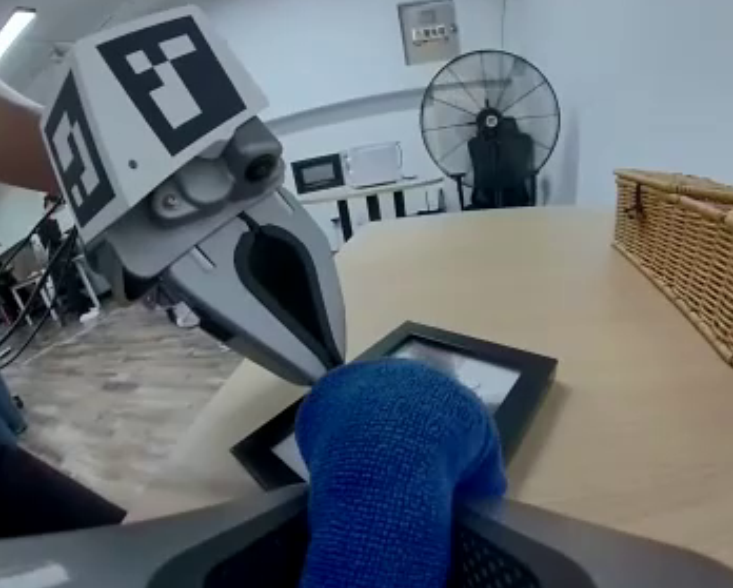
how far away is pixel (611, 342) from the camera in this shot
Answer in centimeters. Looks like 18.8 centimeters.
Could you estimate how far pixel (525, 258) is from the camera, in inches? That's 14.6 inches.
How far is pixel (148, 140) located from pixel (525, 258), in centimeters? About 38.7 centimeters, straight-line.
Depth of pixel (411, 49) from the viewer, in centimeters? Roughly 252.9 centimeters.
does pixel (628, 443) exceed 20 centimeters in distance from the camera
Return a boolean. False
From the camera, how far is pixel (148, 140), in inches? Its depth is about 4.1 inches.
